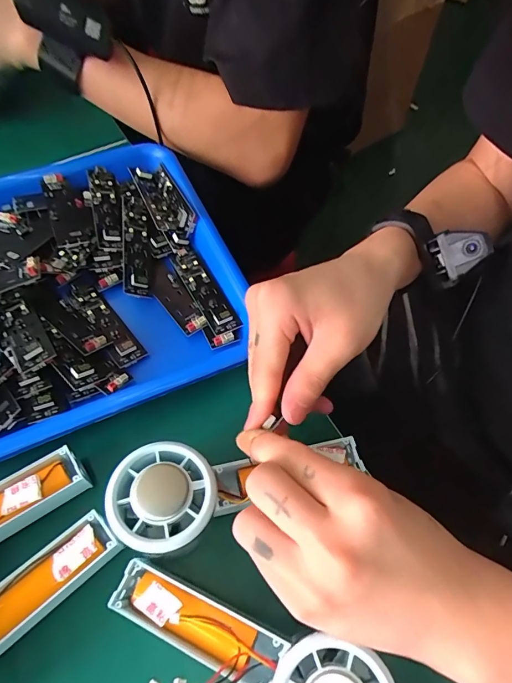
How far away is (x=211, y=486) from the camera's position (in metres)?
0.216

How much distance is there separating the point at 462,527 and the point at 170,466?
0.218m

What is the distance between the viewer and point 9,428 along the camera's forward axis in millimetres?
254

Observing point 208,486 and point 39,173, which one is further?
point 39,173

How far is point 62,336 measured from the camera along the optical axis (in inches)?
11.67

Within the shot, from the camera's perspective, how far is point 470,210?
1.197 ft

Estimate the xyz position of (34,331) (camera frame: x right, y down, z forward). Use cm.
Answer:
(-15.9, -0.7, 28.7)

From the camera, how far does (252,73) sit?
0.342 meters

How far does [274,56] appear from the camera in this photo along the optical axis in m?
0.339

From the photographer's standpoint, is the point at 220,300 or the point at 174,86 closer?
the point at 220,300

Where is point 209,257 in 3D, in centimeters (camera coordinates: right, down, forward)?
(-4.0, -7.2, 34.3)

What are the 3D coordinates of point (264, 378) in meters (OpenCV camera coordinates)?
(0.005, 0.022, 0.229)

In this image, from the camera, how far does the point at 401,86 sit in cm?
141.0

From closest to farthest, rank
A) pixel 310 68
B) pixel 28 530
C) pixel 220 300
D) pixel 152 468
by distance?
pixel 152 468
pixel 28 530
pixel 220 300
pixel 310 68

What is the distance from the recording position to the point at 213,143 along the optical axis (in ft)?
1.240

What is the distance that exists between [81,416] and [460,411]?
29.5 centimetres

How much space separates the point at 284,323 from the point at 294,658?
164 mm

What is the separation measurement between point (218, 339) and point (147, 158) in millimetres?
209

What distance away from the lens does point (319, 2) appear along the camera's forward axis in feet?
1.077

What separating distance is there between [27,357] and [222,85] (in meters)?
0.292

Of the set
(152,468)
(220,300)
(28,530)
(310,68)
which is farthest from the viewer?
(310,68)

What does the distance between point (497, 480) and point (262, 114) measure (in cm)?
36.2

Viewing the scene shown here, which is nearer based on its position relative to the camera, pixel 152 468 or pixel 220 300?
pixel 152 468
